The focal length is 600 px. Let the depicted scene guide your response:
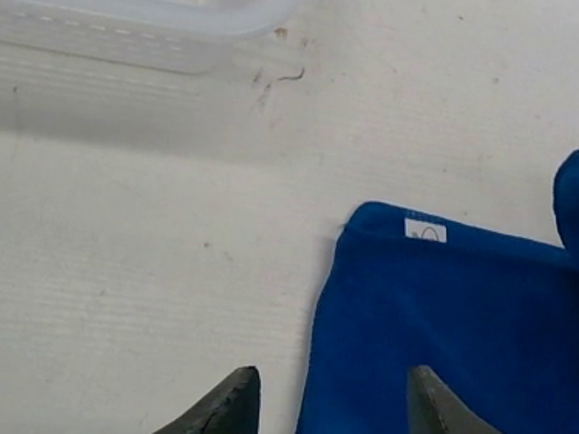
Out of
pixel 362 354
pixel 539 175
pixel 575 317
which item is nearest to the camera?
pixel 362 354

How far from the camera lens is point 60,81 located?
13.14 inches

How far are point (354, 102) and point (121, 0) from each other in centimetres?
15.1

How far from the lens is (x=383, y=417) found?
0.972ft

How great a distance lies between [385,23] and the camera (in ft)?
1.213

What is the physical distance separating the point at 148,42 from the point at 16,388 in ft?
0.590

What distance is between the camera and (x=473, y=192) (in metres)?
0.346

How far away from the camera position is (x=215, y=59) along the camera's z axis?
0.342m

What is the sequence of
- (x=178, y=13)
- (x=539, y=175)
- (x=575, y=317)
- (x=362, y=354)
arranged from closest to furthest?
(x=178, y=13) < (x=362, y=354) < (x=575, y=317) < (x=539, y=175)

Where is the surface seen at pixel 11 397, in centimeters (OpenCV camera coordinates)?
(-12.8, 8.4, 28.8)

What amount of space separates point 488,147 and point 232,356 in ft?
0.634

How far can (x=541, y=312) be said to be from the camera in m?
0.325

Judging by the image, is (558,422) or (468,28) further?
(468,28)

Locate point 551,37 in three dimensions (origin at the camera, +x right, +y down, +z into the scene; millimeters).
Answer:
(171, -117, 384)

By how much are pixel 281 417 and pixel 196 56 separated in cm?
19.4

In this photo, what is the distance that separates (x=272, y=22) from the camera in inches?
9.58

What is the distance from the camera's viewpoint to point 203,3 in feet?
1.165

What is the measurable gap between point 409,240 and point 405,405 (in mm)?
90

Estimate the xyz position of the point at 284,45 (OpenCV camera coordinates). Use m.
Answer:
(-0.001, -0.097, 0.357)

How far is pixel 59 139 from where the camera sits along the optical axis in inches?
12.81

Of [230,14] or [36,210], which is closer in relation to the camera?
[230,14]

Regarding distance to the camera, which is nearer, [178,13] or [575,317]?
[178,13]

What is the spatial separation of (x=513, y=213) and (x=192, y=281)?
7.39 inches
